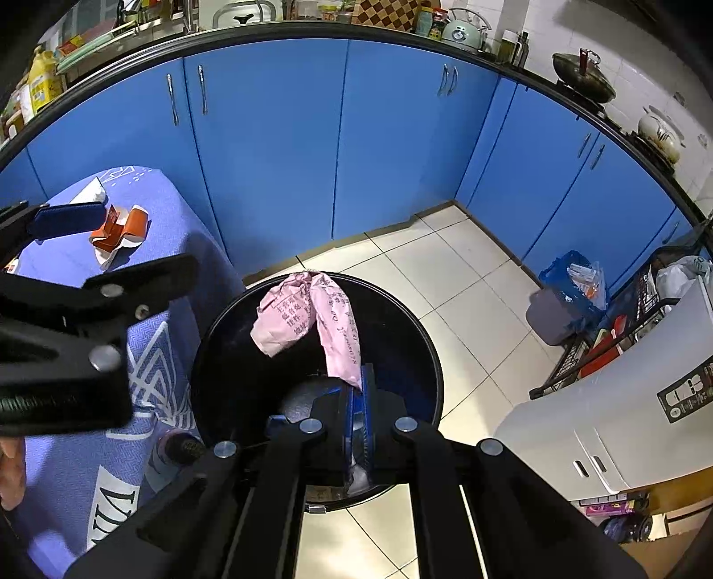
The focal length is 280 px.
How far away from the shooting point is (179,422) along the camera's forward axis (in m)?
0.15

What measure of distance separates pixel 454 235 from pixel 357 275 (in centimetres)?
52.7

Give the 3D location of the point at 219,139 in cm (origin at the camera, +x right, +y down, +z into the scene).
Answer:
(-29.9, -35.5, 46.4)

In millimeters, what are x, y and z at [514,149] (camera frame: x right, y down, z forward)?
(646, -624, 852)

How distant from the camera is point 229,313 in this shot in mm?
240

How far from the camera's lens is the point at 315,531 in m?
0.51

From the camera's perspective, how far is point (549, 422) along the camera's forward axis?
0.49 metres

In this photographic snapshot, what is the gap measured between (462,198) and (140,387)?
1408 mm

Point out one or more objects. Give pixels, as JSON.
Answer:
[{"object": "pink printed wrapper", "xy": [311, 316]}]

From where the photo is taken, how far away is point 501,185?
1.00 meters

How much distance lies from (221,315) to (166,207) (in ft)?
0.43

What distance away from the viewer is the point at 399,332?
277 millimetres

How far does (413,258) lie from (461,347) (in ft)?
1.31

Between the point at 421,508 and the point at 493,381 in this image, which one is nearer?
the point at 421,508

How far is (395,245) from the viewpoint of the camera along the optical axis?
42.50 inches

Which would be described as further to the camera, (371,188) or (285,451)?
(371,188)

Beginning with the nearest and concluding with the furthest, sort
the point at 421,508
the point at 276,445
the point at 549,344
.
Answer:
the point at 421,508, the point at 276,445, the point at 549,344

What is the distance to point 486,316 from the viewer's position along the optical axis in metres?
0.94
